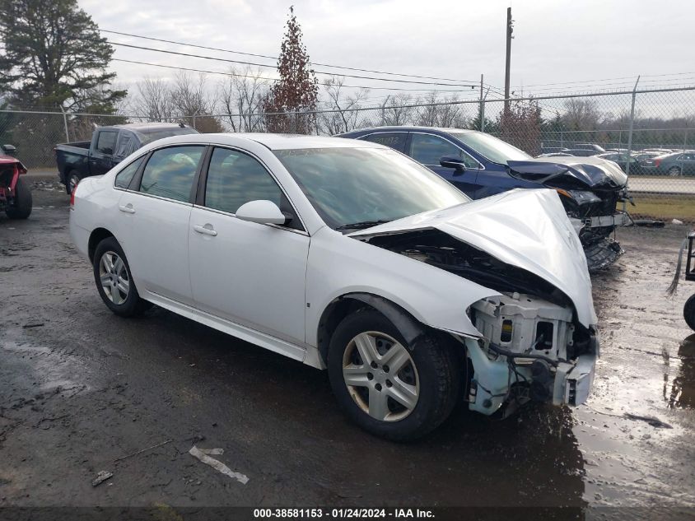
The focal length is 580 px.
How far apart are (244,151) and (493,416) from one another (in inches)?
97.2

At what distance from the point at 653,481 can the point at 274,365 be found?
2.56m

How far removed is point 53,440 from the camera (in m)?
3.30

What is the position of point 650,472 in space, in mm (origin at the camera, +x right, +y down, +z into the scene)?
(1579, 1101, 3001)

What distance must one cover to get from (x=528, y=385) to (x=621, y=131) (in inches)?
436

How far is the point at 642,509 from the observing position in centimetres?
269

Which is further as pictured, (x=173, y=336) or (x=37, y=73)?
(x=37, y=73)

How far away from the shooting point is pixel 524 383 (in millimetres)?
2982

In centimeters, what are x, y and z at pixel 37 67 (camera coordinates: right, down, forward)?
(-1852, -1156, 3448)

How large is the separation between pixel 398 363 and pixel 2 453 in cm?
223

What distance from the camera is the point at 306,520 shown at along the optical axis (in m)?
2.63

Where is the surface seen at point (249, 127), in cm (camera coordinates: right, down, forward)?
(-329, -451, 1949)

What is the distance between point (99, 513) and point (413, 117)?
13400mm

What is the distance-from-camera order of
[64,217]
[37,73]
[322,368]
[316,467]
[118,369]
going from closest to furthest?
[316,467] < [322,368] < [118,369] < [64,217] < [37,73]

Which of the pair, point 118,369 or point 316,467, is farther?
point 118,369

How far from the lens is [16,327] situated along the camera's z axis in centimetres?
519

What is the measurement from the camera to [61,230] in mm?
10645

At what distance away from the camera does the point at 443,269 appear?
319cm

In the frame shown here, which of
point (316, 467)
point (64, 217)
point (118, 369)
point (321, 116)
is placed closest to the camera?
point (316, 467)

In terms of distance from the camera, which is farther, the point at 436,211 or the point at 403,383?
the point at 436,211

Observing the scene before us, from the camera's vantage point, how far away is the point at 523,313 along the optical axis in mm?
2960

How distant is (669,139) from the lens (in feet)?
40.2

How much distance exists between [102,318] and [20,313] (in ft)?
2.86
